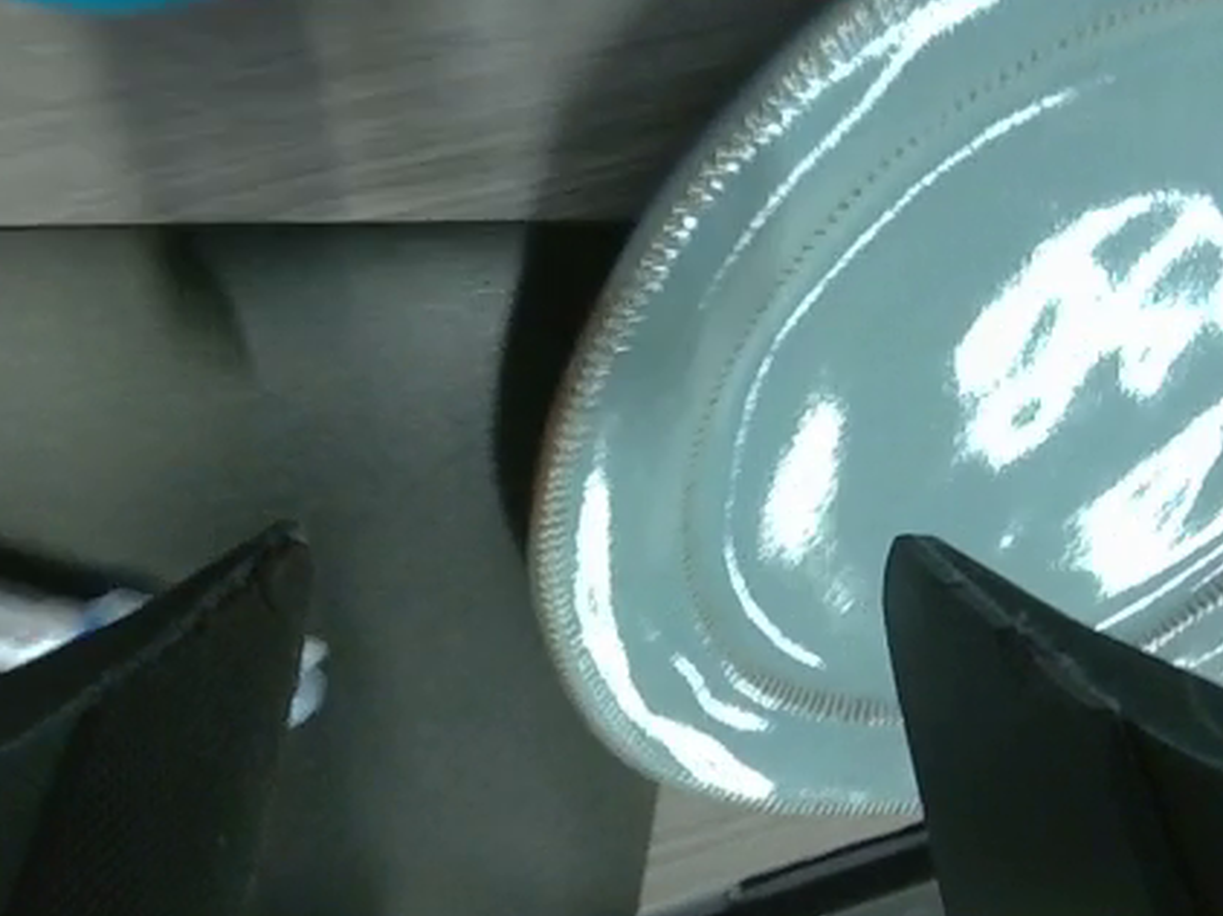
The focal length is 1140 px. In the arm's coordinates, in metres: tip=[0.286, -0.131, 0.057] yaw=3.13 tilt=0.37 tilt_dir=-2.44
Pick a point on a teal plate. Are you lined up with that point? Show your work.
Teal plate: at (1114, 259)
Going straight down, the gripper lands at: (563, 439)
Offset right in the image ≈ 0.102 m
Offset up in the image ≈ 0.008 m
Image right, in the arm's axes = (cos(yaw), sin(yaw)) = (cos(3.13), sin(3.13)) = (-1.000, 0.012)
Image up, in the arm's axes = (-sin(yaw), cos(yaw)) = (-0.012, -1.000)
Move = offset right × image right + offset up × image up = 0.102 × (-1.000, 0.012) + 0.008 × (-0.012, -1.000) = (-0.102, -0.007) m
Target = tip + move = (0.286, -0.131) + (-0.102, -0.007) = (0.184, -0.138) m
Distance to move = √((-0.102)² + (-0.007)²) = 0.102 m
Lined up (within 0.02 m)? 0.102 ≥ 0.02, so no
